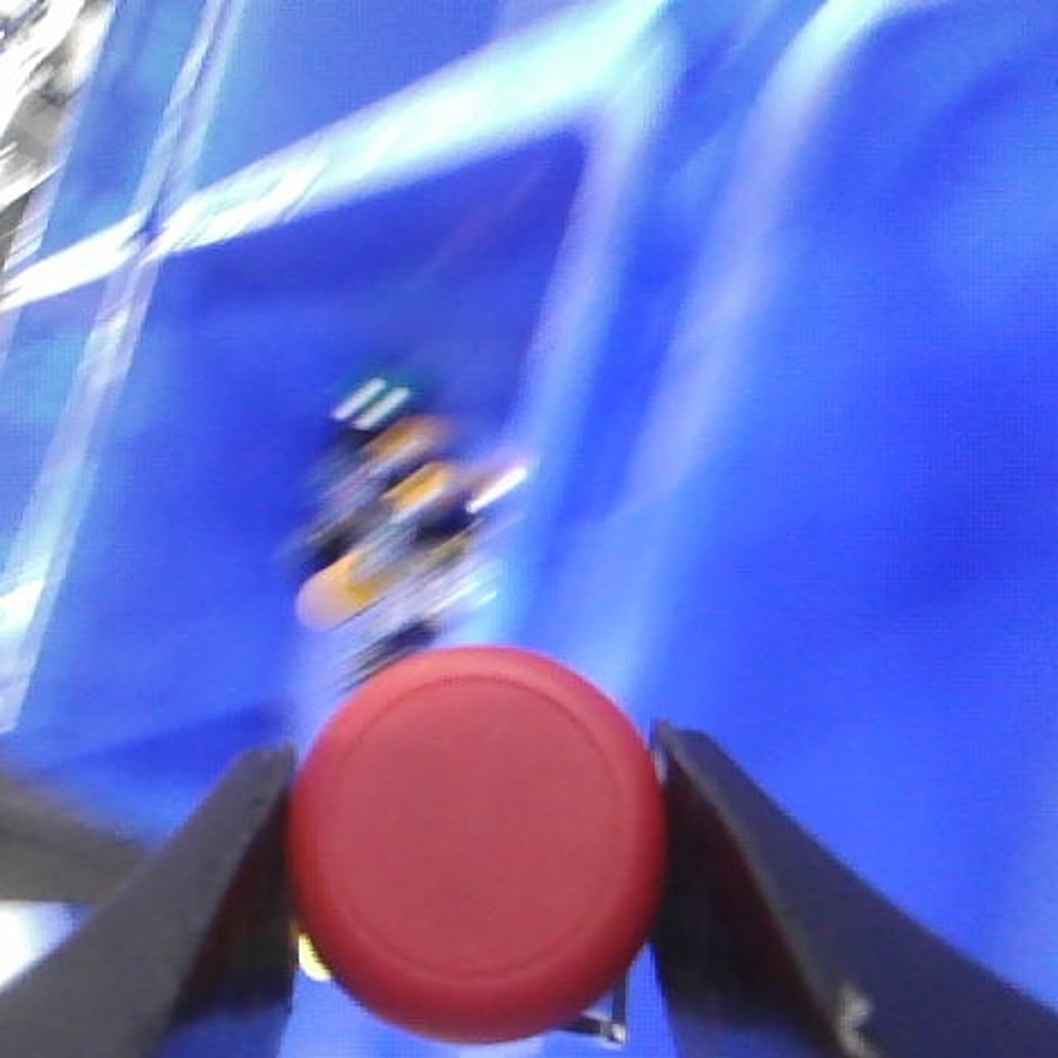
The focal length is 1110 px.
Input: How wide does the hand have to open to take the red button near [476, 832]? Tell me briefly.
Output: Just about 3.5 cm.
Input: What's the distance from my viewpoint to the red button near [476, 832]? Tell me briefly.
Output: 10.7 cm.
